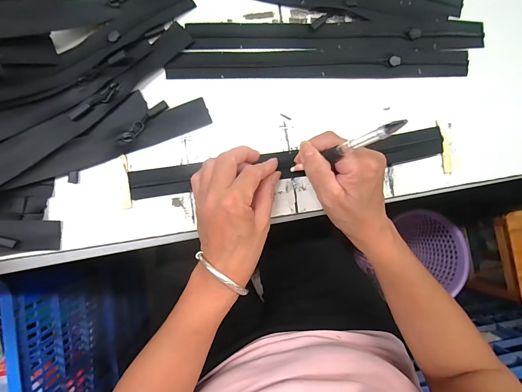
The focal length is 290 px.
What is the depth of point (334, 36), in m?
0.327
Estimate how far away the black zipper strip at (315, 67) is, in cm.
32.7
